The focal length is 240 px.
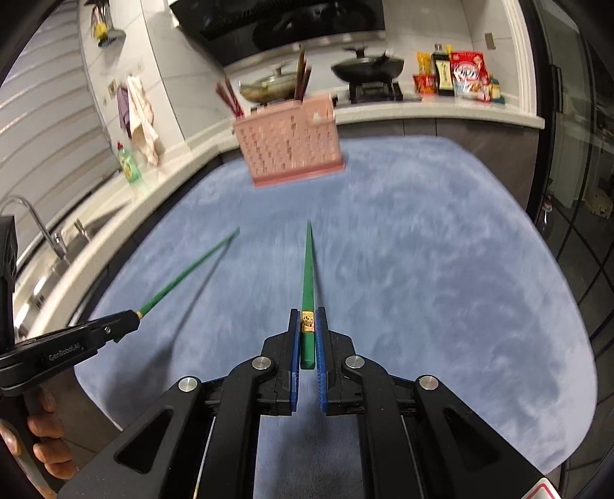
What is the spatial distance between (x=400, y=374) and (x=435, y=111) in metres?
0.793

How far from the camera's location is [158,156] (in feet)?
2.702

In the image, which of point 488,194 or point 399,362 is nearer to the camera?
point 399,362

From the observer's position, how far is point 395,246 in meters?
0.246

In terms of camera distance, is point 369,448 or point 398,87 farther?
point 398,87

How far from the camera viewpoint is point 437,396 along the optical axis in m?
0.053

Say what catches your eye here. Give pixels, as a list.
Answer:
- range hood [276, 19]
- curved tap [34, 218]

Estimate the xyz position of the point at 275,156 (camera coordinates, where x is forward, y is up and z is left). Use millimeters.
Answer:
(406, 186, 61)

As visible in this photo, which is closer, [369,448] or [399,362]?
[369,448]

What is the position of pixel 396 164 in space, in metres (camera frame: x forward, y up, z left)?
(0.398, 0.174, -0.164)

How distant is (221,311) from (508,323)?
0.914 feet

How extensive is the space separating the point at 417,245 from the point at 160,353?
0.992 feet

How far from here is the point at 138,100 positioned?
619 millimetres

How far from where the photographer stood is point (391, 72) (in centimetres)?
67.7

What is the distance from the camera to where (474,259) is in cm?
20.4

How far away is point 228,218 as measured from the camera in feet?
1.244

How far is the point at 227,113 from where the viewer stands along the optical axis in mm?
1081

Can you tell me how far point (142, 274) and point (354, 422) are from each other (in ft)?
1.221
